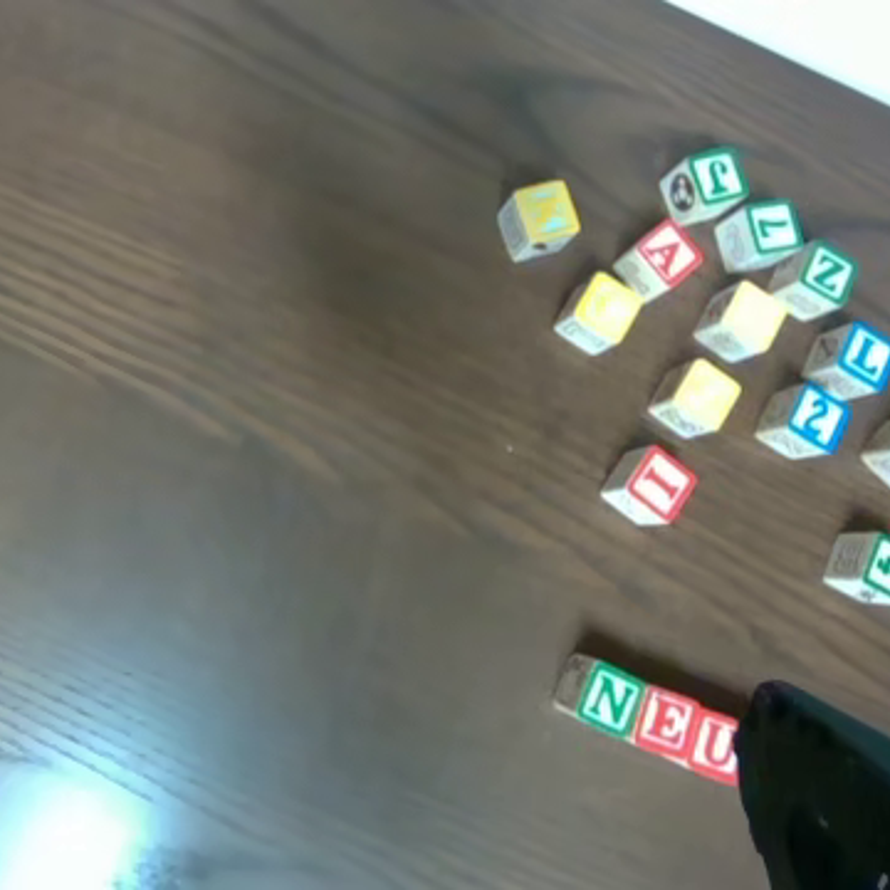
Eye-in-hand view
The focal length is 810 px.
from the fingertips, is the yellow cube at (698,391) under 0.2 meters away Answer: No
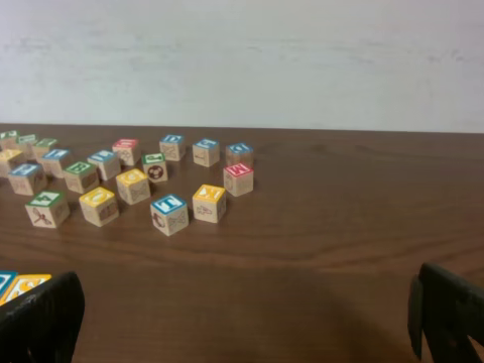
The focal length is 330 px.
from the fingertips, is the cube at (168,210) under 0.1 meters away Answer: No
